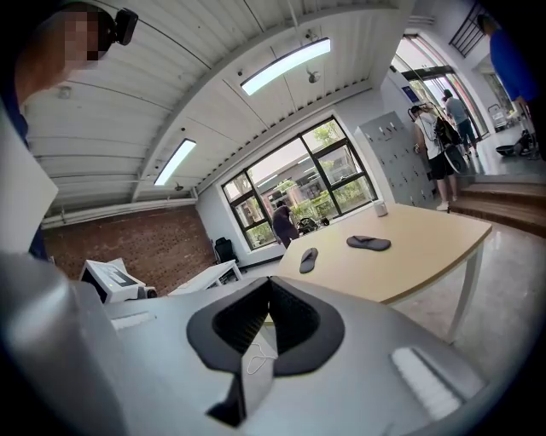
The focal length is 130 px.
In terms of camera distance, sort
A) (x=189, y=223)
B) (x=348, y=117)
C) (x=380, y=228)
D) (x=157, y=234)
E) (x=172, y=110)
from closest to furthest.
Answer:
(x=380, y=228) < (x=172, y=110) < (x=348, y=117) < (x=157, y=234) < (x=189, y=223)

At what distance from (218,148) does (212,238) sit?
2.608 meters

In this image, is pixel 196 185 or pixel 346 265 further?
pixel 196 185

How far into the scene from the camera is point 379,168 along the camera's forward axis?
5.821ft

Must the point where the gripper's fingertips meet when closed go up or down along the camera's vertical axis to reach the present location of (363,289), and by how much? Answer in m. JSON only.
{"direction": "down", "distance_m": 0.189}

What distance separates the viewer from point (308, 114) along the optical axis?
2221mm

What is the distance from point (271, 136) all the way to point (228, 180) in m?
1.748

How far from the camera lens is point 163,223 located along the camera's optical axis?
2641 mm

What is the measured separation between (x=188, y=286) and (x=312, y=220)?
8.343 feet

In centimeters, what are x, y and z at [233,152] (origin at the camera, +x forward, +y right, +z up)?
(286.1, -91.8, 146.6)

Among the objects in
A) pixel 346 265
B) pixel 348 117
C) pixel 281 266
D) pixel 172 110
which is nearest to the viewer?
pixel 346 265

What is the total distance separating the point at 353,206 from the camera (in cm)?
265.6

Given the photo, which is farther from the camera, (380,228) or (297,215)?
(297,215)

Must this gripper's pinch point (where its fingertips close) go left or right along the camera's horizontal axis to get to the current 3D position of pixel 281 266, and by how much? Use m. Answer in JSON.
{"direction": "right", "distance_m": 0.073}

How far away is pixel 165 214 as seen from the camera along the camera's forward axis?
276.7 centimetres

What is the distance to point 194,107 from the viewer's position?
1273 mm

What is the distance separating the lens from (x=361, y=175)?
243.6cm

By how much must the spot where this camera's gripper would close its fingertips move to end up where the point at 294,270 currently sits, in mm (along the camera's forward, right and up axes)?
(580, 141, -274)

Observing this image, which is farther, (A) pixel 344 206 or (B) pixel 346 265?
(A) pixel 344 206

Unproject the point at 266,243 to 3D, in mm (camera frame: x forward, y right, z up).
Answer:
(3495, -131, -861)

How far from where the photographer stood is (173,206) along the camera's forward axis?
3.041 m

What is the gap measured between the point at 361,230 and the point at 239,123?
2.485 meters

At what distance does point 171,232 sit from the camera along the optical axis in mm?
2769

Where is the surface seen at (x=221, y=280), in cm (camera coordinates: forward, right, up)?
(317.4, -138.4, -187.7)

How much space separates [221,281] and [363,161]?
4518 millimetres

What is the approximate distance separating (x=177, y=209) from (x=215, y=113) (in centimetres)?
278.3

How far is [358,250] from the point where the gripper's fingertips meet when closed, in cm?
62.4
